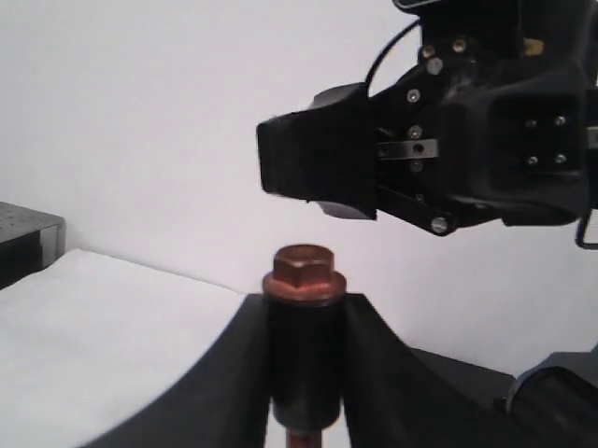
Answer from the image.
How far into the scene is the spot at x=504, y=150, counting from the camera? Approximately 15.9 cm.
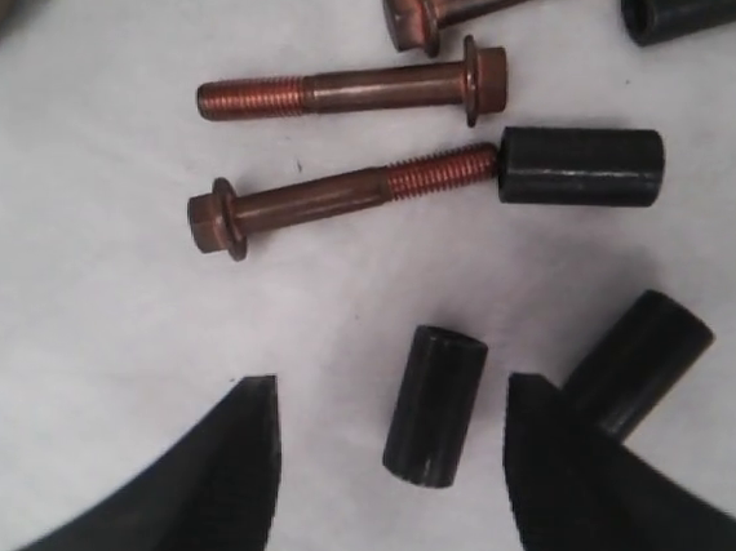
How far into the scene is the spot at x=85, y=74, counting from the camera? Approximately 16.2 cm.
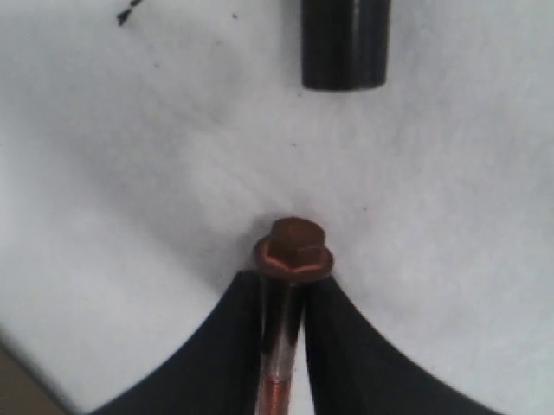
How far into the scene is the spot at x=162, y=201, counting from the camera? Approximately 11.9 cm.
